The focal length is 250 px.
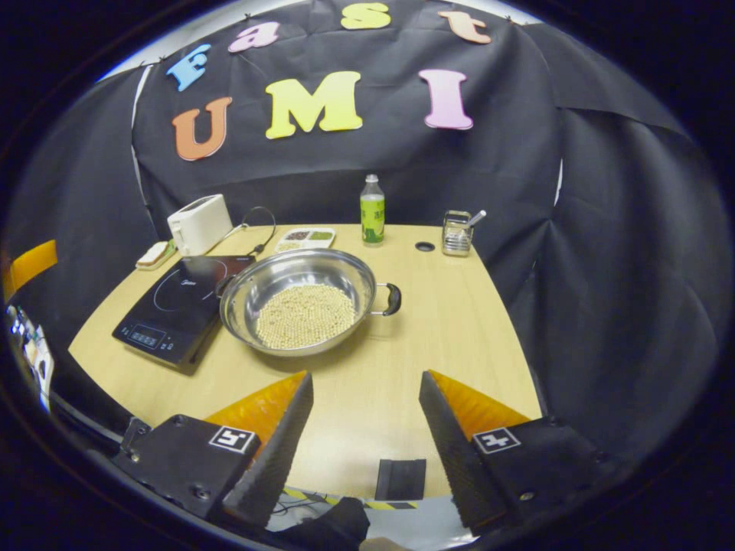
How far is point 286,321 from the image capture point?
0.428 meters

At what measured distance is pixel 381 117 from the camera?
0.673 m

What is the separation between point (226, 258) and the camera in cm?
54.7

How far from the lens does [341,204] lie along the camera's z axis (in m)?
0.889

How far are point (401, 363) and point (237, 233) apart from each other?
30.07 inches

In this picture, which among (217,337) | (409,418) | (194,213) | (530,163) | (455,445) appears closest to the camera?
(455,445)

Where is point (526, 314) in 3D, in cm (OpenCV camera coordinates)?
(72.4, 19.4, 93.2)

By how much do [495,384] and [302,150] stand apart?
94.7 centimetres

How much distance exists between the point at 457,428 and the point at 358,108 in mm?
933

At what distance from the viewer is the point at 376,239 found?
66.1 cm

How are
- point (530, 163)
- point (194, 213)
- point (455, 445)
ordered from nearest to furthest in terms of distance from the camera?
point (455, 445)
point (194, 213)
point (530, 163)

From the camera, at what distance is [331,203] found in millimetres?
887

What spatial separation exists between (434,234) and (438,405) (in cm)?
68.9

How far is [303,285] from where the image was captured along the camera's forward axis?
50.6 cm

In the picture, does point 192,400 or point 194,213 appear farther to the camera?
point 194,213

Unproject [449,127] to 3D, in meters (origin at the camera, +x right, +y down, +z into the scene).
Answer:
(0.279, -0.578, 0.661)

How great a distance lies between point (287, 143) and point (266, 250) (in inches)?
18.55

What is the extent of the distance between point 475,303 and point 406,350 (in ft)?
0.623

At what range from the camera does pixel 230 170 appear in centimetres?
79.2

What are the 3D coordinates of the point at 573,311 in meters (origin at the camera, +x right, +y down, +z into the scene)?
(0.730, 0.139, 0.631)

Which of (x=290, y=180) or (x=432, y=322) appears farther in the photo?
(x=290, y=180)

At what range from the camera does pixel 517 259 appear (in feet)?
3.050

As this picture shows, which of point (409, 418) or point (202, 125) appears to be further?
point (202, 125)
